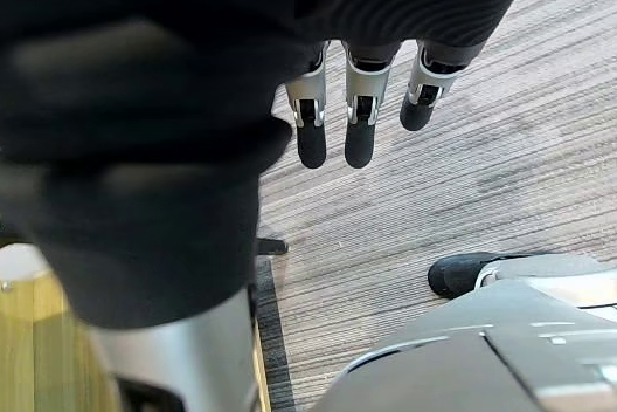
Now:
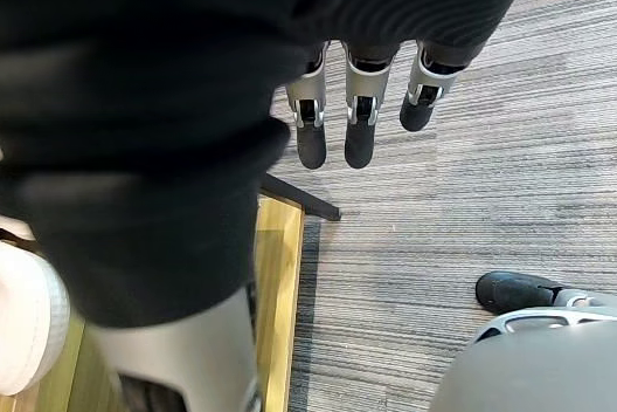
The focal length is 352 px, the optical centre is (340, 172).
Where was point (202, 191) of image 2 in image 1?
on the gripper
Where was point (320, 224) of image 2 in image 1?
[270, 261]
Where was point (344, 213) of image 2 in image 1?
[290, 244]
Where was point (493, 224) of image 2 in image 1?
[428, 214]
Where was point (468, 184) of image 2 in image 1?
[396, 183]
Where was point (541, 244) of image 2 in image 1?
[474, 221]
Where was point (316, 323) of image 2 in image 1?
[291, 363]
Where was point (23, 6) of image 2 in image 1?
on the gripper
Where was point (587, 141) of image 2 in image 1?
[487, 115]
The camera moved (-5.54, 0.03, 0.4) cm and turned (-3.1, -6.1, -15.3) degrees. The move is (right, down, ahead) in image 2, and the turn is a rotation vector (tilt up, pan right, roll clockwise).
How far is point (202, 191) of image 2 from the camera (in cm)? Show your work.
In image 1: it moves with the camera, so can't triangulate
Depth by eye ≈ 5.1 cm
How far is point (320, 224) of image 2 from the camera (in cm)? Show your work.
In image 1: (270, 261)
Lens distortion: small
Corrected for the turn = (270, 261) rotated by (3.1, 6.1, 15.3) degrees = (291, 224)
Disparity in x = 291 - 320 = -29 px
Pixels from centre = 291 - 340 = -49 px
Depth = (focal length × move right - pixels from centre × move ahead) / disparity = (352 × (-5.54) - (-49) × 0.4) / (-29) = (-1950.08 - (-19.6)) / (-29) = -1930.48 / (-29) = 66.6 cm
